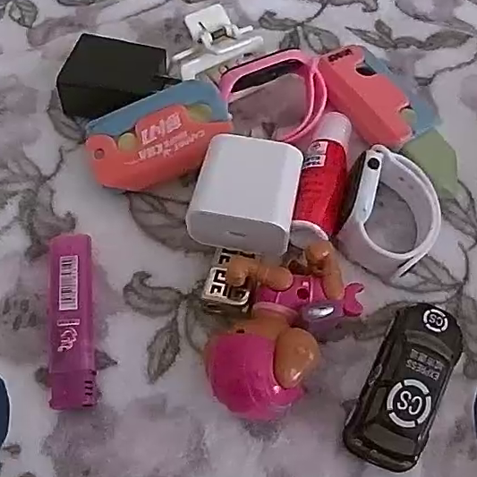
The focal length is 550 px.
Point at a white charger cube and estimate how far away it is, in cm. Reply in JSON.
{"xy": [249, 179], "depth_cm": 22.7}
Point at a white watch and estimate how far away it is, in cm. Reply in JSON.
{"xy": [378, 167], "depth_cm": 24.6}
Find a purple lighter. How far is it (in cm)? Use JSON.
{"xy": [70, 251], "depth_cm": 24.3}
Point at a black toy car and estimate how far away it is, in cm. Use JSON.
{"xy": [387, 426], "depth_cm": 18.9}
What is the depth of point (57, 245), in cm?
24.5
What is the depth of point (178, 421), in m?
0.215
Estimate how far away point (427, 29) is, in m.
0.339
